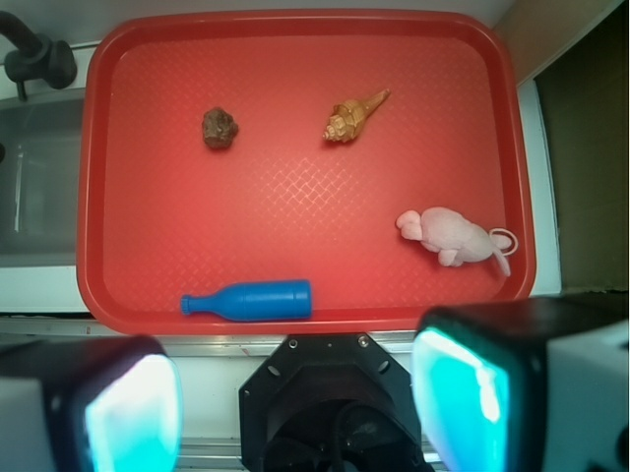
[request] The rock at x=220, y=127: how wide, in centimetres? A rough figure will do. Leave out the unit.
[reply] 3
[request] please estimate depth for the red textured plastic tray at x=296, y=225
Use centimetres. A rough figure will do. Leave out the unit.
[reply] 29
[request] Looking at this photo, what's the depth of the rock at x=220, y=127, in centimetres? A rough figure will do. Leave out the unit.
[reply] 29
